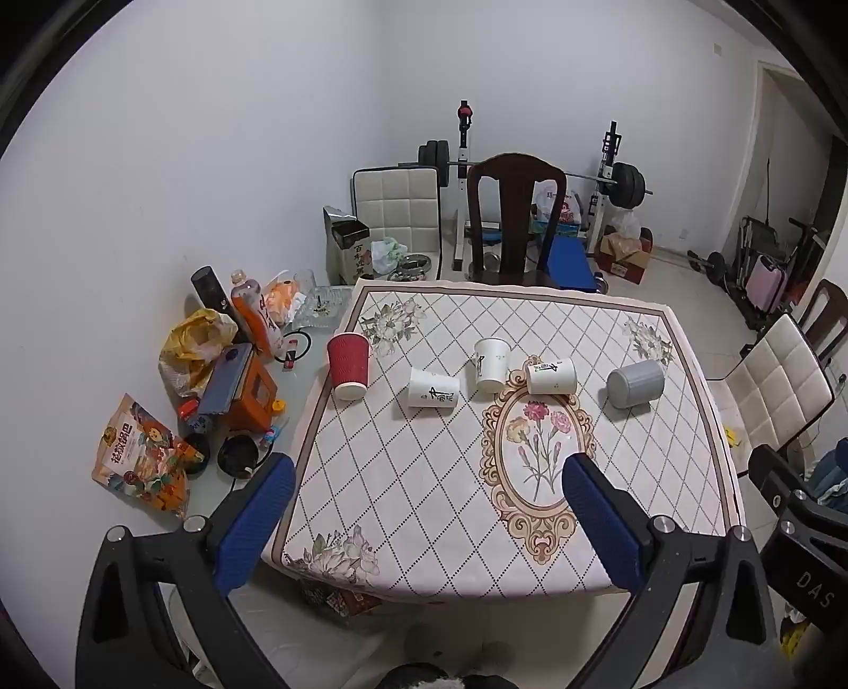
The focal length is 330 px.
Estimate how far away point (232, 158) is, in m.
0.600
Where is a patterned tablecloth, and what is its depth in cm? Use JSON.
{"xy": [424, 477], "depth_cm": 53.2}
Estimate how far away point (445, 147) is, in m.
1.825
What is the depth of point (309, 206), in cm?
105.0
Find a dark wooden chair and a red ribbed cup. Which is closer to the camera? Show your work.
Dark wooden chair: pixel (511, 223), depth ≈ 132.0 cm
Red ribbed cup: pixel (347, 366), depth ≈ 61.5 cm
Depths: 61.5 < 132.0
Closer: red ribbed cup
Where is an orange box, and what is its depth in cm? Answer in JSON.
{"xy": [249, 398], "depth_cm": 54.0}
